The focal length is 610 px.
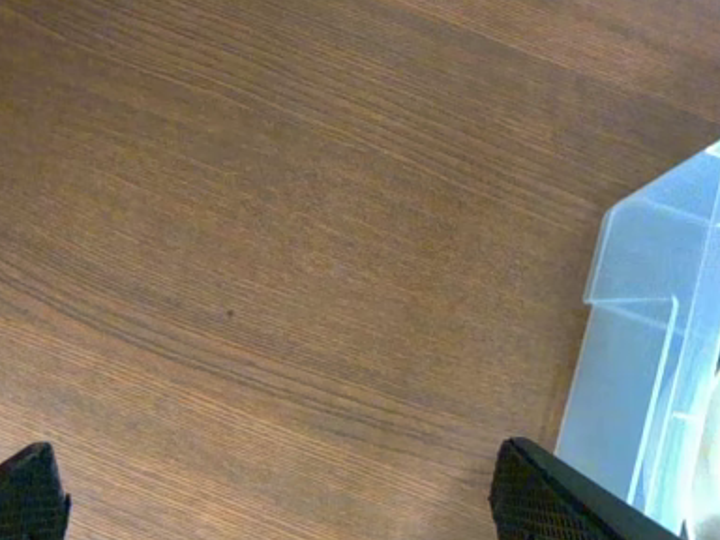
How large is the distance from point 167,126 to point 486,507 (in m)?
0.30

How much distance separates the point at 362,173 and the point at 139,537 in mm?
255

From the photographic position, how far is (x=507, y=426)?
381 millimetres

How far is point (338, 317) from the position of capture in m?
0.37

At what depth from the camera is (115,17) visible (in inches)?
14.78

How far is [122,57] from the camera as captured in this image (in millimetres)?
373

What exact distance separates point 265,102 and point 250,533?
0.26m

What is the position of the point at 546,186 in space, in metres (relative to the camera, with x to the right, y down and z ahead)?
(0.118, -0.054, 0.406)

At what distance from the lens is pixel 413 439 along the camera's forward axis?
0.37 meters

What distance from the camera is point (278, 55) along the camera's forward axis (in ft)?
1.28

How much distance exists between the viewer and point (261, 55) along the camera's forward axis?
0.39 m

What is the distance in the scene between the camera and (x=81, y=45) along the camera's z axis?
1.212ft

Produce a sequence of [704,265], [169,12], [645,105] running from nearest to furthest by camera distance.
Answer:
[704,265]
[169,12]
[645,105]

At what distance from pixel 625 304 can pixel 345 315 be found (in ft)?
0.51

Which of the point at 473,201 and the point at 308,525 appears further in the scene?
the point at 473,201

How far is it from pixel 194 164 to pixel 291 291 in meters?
0.10

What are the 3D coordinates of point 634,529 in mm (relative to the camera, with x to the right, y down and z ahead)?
(29, 28, 70)

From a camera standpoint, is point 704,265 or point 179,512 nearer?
point 704,265

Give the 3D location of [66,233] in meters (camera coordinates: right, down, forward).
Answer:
(-0.179, -0.022, 0.353)

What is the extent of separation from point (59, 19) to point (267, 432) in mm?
293

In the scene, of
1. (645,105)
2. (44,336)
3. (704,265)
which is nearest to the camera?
(704,265)

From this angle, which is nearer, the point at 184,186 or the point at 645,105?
the point at 184,186

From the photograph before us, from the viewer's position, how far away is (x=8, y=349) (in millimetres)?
339
